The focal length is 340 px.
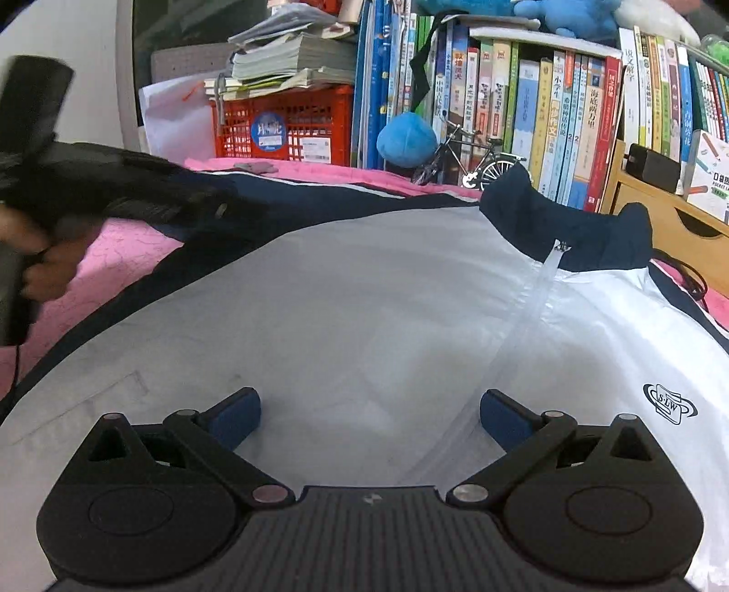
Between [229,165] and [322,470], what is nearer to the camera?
[322,470]

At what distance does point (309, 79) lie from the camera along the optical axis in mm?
357

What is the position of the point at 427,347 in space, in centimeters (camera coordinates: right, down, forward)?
(2.7, 1.8, 16.9)

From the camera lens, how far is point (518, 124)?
0.368 meters

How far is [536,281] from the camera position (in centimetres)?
22.6

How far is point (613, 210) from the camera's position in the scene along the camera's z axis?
31.3 cm

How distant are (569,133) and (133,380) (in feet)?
1.565

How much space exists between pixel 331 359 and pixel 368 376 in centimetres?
2.0

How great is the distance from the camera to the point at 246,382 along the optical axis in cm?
13.9

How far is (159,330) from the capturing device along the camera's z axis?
0.533ft

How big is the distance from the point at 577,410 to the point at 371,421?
3.75 inches

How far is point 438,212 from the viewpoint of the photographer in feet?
0.991

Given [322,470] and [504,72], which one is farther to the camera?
[504,72]

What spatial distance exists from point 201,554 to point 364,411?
103 mm

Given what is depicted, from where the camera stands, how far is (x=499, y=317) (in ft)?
0.625

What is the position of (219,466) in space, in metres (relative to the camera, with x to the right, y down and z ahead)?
(-0.032, 0.033, 0.062)

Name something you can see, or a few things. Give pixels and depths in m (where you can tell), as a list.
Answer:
- blue plush ball (406, 137): 0.385 m
- pink bed cover (128, 255): 0.268 m
- navy collar (570, 228): 0.287 m
- black cable (693, 278)
- small logo (670, 403)
- wooden box (675, 228)

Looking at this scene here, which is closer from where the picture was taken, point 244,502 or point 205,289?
point 244,502
